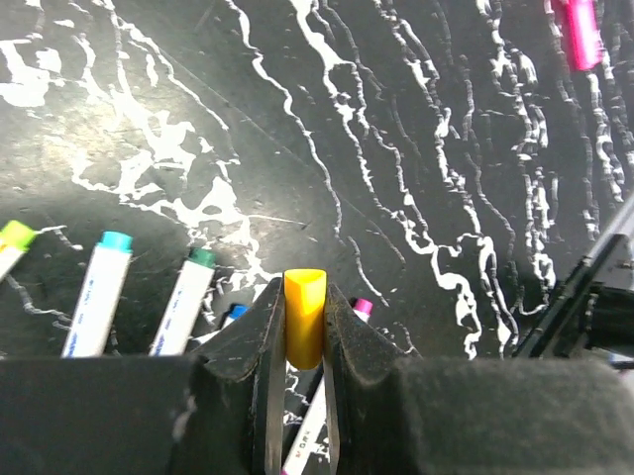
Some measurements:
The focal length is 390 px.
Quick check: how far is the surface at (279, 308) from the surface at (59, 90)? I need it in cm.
11.8 centimeters

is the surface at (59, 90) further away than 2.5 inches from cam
Yes

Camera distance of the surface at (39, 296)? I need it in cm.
14.5 centimeters

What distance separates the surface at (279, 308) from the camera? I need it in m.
0.112 meters

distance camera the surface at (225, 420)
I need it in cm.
5.2 centimeters

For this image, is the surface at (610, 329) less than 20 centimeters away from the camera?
No

